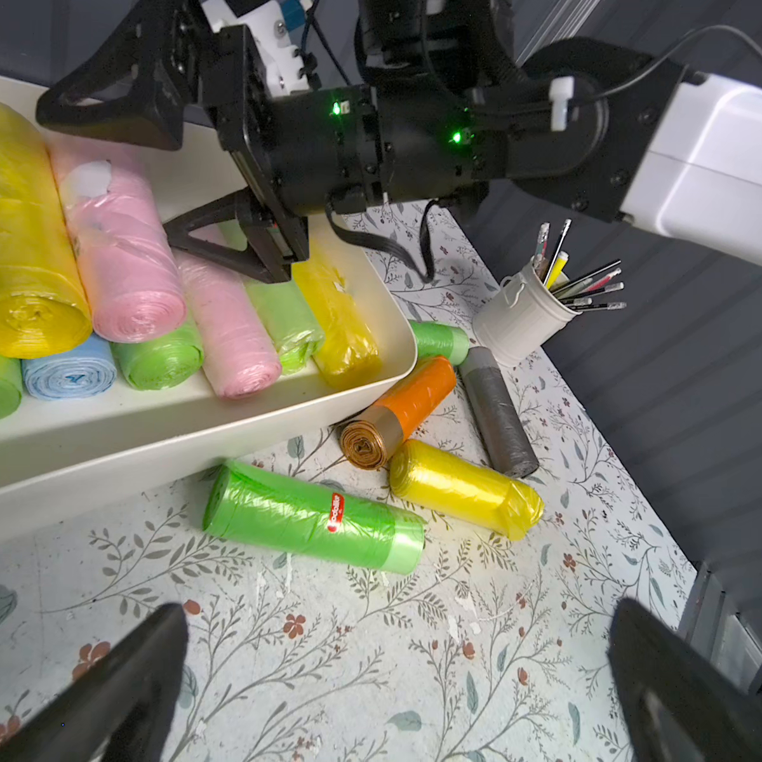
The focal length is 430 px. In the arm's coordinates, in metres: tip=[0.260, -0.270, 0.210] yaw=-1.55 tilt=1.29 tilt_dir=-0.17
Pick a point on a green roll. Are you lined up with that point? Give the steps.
Green roll: pixel (266, 509)
Going straight down, the gripper lands at: (181, 729)
Error right in the picture ≈ 0.008 m
Error up in the picture ≈ 0.096 m
Picture right, in the arm's axes = (cos(yaw), sin(yaw)) = (cos(-1.55), sin(-1.55)) = (0.021, -1.000)
Picture up, in the arm's axes = (-sin(yaw), cos(yaw)) = (1.000, 0.021)
Move = error right × picture right + error up × picture up = 0.008 × (0.021, -1.000) + 0.096 × (1.000, 0.021) = (0.096, -0.006) m
New position = tip + move = (0.260, -0.270) + (0.096, -0.006) = (0.356, -0.276) m
Length of the move = √(0.096² + (-0.006)²) = 0.096 m
Lined up (within 0.02 m)? 0.096 ≥ 0.02, so no
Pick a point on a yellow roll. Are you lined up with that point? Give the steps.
Yellow roll: pixel (25, 308)
Going straight down, the gripper lands at: (181, 729)
Error right in the picture ≈ -0.134 m
Error up in the picture ≈ 0.134 m
Picture right, in the arm's axes = (cos(yaw), sin(yaw)) = (cos(-1.55), sin(-1.55)) = (0.021, -1.000)
Picture up, in the arm's axes = (-sin(yaw), cos(yaw)) = (1.000, 0.021)
Move = error right × picture right + error up × picture up = -0.134 × (0.021, -1.000) + 0.134 × (1.000, 0.021) = (0.131, 0.137) m
New position = tip + move = (0.260, -0.270) + (0.131, 0.137) = (0.391, -0.133) m
Length of the move = √(0.131² + 0.137²) = 0.190 m
Lined up (within 0.02 m)? 0.190 ≥ 0.02, so no
